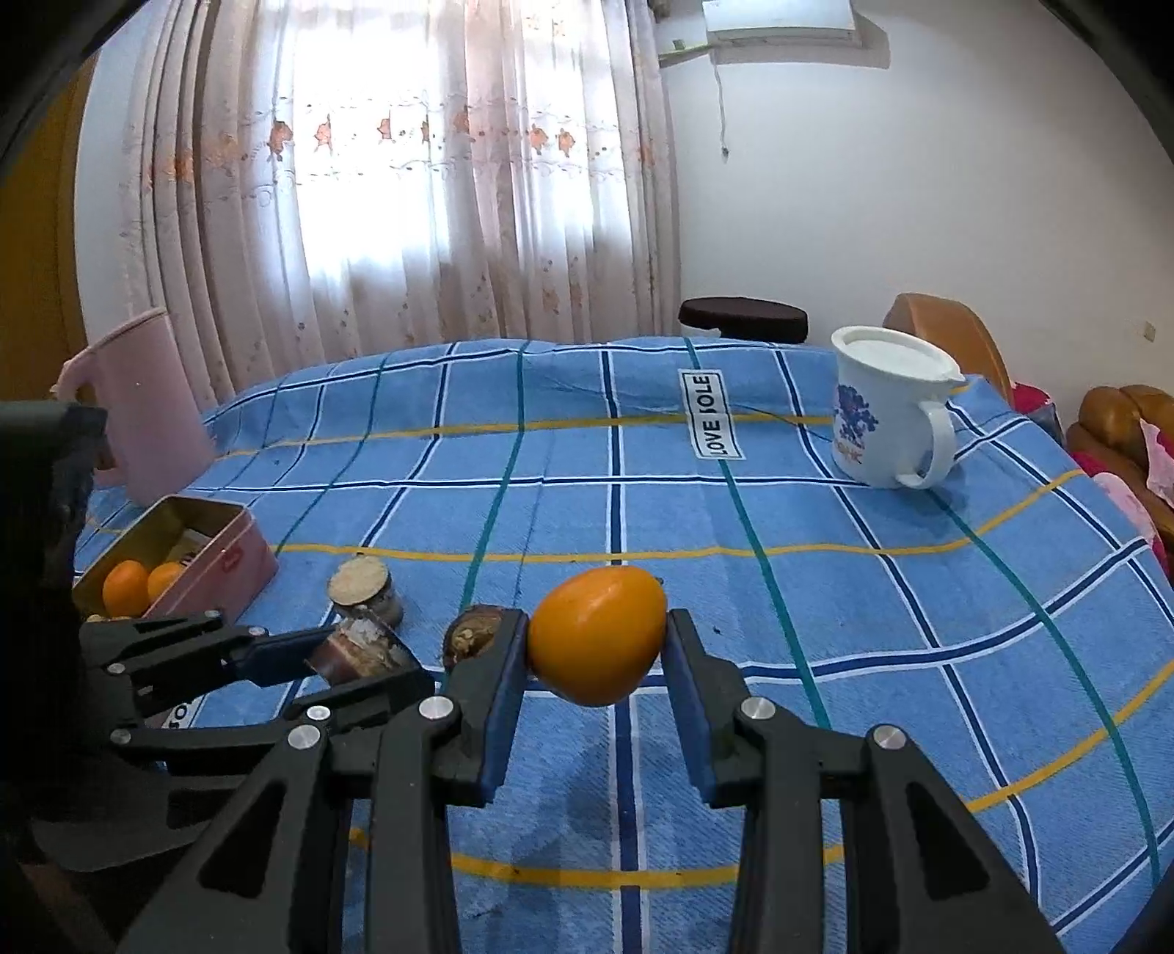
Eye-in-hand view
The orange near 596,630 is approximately 3.2 cm in width.
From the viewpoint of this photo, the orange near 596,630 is 10.4 cm away.
